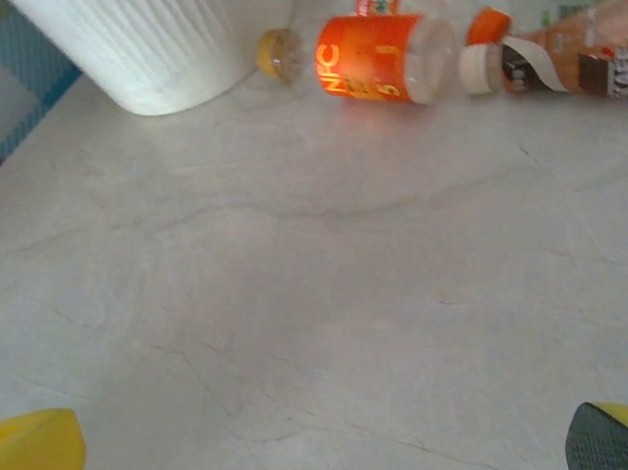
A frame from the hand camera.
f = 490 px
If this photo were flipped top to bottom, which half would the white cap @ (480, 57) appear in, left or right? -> right
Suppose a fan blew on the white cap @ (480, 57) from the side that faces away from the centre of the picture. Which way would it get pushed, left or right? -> left
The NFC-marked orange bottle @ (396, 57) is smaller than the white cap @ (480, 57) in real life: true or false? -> false
